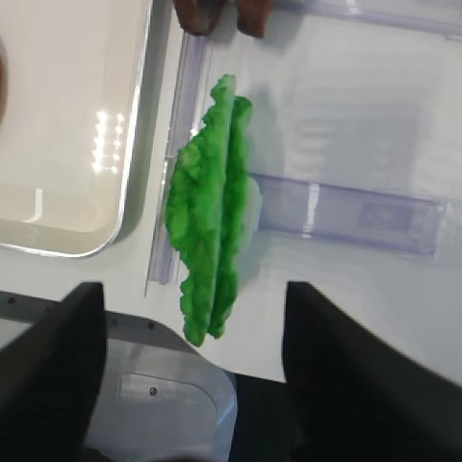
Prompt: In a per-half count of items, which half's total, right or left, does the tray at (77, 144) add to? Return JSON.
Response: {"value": "left"}

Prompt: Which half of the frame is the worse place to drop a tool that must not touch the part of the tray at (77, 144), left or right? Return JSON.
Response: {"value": "left"}

